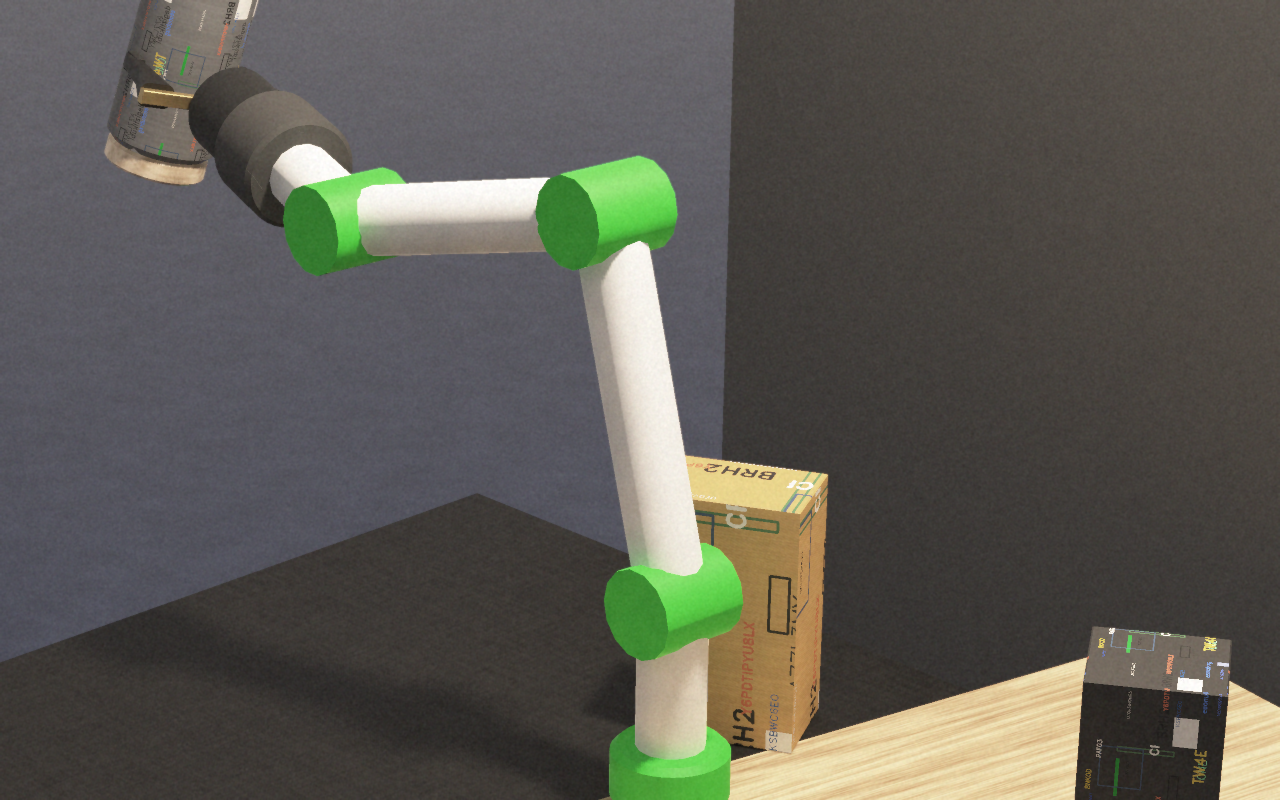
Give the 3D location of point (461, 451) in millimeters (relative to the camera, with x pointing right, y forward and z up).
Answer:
(-235, 4021, -68)

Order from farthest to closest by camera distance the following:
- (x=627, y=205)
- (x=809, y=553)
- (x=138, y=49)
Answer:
(x=138, y=49) > (x=809, y=553) > (x=627, y=205)

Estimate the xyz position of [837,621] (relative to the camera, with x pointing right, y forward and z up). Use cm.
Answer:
(15.4, 237.9, -17.3)

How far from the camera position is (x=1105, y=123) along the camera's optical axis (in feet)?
6.832

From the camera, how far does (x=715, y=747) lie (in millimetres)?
1761

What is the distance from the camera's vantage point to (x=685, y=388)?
4.260m

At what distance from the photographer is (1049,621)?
2.226 meters

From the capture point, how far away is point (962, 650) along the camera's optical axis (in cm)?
229.3

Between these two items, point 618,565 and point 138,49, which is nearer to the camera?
point 138,49

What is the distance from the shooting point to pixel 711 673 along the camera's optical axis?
6.001 feet

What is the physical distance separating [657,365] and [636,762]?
0.231 metres

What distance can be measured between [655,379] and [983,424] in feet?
1.905

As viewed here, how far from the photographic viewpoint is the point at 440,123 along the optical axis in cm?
554.9

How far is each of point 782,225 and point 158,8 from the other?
22.44 inches

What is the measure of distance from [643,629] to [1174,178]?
0.567 metres

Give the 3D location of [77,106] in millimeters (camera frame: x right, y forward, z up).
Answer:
(-1036, 5619, 540)

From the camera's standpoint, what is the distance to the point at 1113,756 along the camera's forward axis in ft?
4.845

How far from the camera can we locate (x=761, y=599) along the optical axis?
1.802 metres

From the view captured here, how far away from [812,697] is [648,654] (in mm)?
188

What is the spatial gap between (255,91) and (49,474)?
2.123 meters

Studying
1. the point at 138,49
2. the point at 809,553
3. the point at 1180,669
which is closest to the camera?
the point at 1180,669

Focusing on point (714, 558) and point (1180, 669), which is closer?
point (1180, 669)

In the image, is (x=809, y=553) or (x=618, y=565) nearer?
(x=809, y=553)
